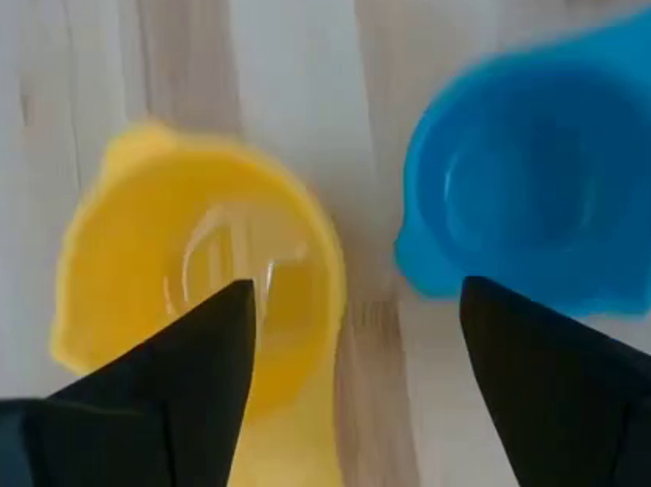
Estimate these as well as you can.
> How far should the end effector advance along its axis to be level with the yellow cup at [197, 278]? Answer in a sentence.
Depth-wise, along the approach, the yellow cup at [197, 278] lies in front of the fingers by 5.3 centimetres.
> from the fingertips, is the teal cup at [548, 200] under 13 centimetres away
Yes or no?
yes
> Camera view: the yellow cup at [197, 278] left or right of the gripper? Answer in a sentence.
Horizontally, the yellow cup at [197, 278] is offset from the gripper to the left.
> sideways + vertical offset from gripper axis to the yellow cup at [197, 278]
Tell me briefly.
Move the gripper 4.8 centimetres left and 2.2 centimetres down.
